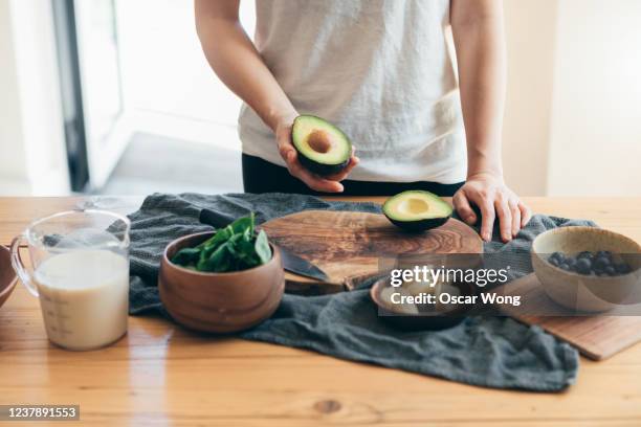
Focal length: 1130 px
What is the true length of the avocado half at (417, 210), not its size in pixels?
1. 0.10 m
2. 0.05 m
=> 1
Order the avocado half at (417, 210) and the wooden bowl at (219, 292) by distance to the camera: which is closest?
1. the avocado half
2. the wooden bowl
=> 2
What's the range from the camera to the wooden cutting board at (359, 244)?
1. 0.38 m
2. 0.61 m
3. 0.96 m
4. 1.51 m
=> 4
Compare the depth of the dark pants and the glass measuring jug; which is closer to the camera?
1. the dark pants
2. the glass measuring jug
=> 2
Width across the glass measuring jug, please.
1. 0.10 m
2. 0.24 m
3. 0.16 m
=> 3
